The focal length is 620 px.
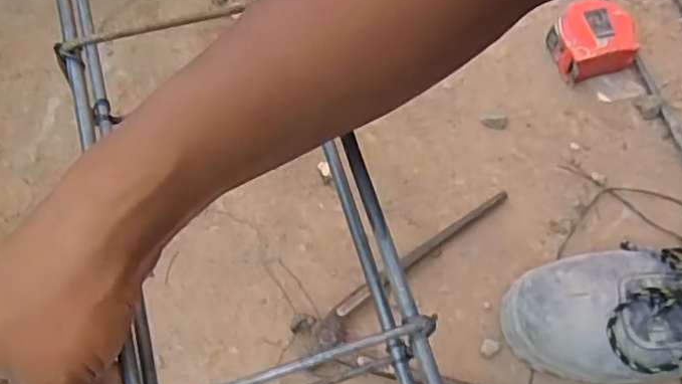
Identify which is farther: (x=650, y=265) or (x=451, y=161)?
(x=451, y=161)

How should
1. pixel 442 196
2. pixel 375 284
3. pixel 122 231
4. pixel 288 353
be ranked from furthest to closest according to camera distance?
pixel 442 196, pixel 288 353, pixel 375 284, pixel 122 231

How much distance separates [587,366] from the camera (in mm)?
481

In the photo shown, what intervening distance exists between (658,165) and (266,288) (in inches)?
15.50

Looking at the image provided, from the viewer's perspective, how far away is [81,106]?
0.996ft

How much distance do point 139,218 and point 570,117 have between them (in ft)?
1.716

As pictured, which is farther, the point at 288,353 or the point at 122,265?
the point at 288,353

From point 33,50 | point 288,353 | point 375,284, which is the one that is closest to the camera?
point 375,284

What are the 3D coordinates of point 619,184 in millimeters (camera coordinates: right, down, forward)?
(262, -6, 602)

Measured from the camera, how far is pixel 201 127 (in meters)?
0.216

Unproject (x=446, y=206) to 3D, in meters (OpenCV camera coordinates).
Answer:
(0.097, 0.014, 0.582)

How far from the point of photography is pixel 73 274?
8.04 inches

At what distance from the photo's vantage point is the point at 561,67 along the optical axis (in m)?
0.650

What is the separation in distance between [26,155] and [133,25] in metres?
0.177

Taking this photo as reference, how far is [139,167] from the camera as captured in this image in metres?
0.208

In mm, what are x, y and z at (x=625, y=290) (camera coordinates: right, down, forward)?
(223, 78, 497)

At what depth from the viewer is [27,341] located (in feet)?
0.665

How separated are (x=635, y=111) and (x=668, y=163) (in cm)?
6.1

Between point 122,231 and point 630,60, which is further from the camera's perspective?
point 630,60

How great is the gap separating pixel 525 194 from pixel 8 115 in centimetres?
51.0

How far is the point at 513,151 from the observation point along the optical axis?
61.7 centimetres

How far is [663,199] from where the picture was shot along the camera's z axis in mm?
598

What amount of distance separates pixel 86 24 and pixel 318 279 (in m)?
0.276
